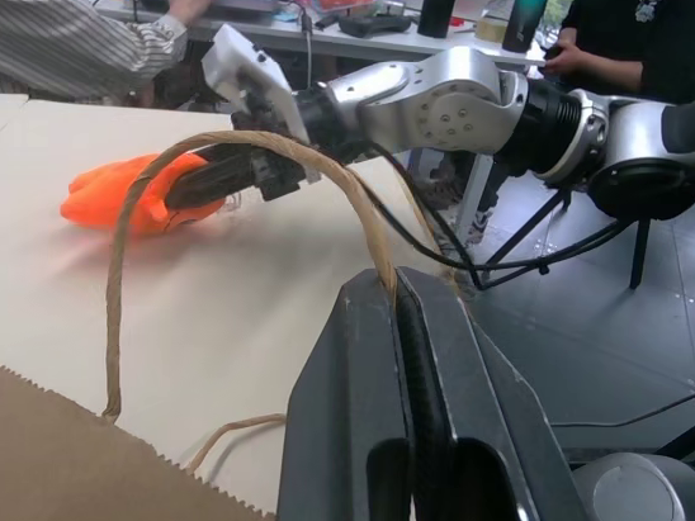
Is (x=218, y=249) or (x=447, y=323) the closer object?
(x=447, y=323)

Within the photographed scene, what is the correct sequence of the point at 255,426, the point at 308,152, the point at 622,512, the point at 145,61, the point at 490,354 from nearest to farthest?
the point at 490,354
the point at 308,152
the point at 255,426
the point at 622,512
the point at 145,61

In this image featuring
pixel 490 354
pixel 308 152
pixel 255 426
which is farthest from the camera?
pixel 255 426

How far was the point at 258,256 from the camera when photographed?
14.95 inches

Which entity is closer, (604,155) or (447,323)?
(447,323)

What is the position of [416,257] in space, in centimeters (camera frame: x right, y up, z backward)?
(5.7, 0.2, -41.6)

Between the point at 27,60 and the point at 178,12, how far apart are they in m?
0.27

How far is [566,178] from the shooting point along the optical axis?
37.0 cm

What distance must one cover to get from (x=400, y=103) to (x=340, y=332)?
30.0 cm

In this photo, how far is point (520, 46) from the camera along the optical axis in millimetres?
1030

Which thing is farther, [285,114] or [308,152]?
[285,114]

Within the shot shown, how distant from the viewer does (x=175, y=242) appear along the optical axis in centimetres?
37.9

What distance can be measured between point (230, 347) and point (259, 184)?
12.5cm

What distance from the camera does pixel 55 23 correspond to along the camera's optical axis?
2.499ft

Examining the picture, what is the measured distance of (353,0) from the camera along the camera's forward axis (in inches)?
39.07

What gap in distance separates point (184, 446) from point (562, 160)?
313mm

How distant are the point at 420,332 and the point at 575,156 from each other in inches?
13.19

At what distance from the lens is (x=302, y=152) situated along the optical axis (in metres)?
0.10

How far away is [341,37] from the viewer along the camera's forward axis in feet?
3.16

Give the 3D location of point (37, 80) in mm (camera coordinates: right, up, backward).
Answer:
(-517, 301, -792)

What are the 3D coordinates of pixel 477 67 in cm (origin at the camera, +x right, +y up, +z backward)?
(8.9, 13.3, -33.9)

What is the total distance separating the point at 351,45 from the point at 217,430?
2.886 feet

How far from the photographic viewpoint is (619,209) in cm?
35.7
